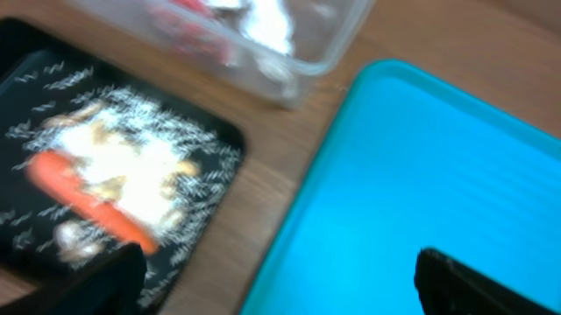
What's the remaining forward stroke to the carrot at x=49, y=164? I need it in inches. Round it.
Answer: Approx. 6 inches
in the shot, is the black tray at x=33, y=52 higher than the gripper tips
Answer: Yes
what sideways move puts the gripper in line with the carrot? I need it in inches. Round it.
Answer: Left: 8 inches
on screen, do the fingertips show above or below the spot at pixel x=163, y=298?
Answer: Above
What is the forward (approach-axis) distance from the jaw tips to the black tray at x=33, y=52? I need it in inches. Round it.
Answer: Approx. 10 inches
